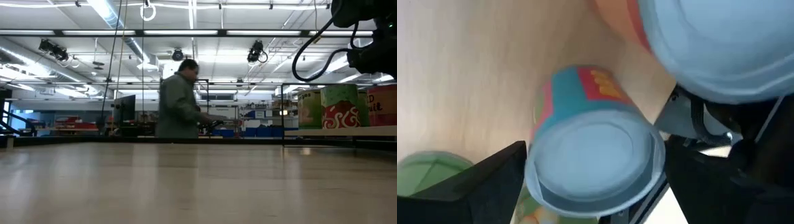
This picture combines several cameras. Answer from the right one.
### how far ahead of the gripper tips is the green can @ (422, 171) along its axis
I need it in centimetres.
1.9 centimeters.

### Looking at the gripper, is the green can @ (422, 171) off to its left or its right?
Left.

